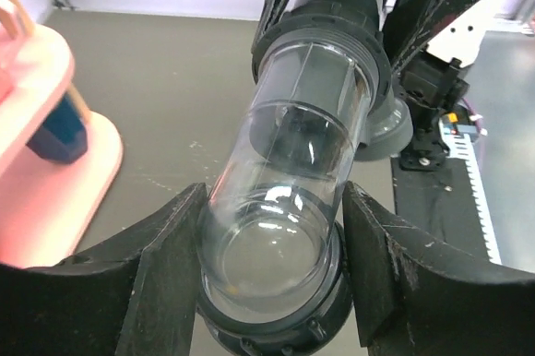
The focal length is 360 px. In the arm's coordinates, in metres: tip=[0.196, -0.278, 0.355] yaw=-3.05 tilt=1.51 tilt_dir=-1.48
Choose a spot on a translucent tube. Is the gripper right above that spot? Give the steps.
Translucent tube: pixel (267, 219)
Spot straight below the gripper: (275, 192)
Offset right in the image ≈ -0.001 m
Offset up in the image ≈ -0.025 m
Image right, in the arm's axes = (cos(yaw), sin(yaw)) = (cos(-3.05), sin(-3.05)) = (-0.996, -0.091)
Image up, in the arm's axes = (-sin(yaw), cos(yaw)) = (0.091, -0.996)
Move = offset right × image right + offset up × image up = -0.001 × (-0.996, -0.091) + (-0.025) × (0.091, -0.996) = (-0.001, 0.025) m
Target = tip + move = (0.196, -0.278) + (-0.001, 0.025) = (0.195, -0.253) m
Length of the move = √((-0.001)² + 0.025²) = 0.025 m
Lined up (within 0.02 m)? 0.025 ≥ 0.02, so no
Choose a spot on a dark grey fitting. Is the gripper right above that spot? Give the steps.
Dark grey fitting: pixel (288, 339)
Spot straight below the gripper: (275, 192)
Offset right in the image ≈ 0.004 m
Offset up in the image ≈ -0.054 m
Image right, in the arm's axes = (cos(yaw), sin(yaw)) = (cos(-3.05), sin(-3.05)) = (-0.996, -0.091)
Image up, in the arm's axes = (-sin(yaw), cos(yaw)) = (0.091, -0.996)
Move = offset right × image right + offset up × image up = 0.004 × (-0.996, -0.091) + (-0.054) × (0.091, -0.996) = (-0.009, 0.053) m
Target = tip + move = (0.196, -0.278) + (-0.009, 0.053) = (0.187, -0.225) m
Length of the move = √((-0.009)² + 0.053²) = 0.054 m
Lined up (within 0.02 m)? 0.054 ≥ 0.02, so no
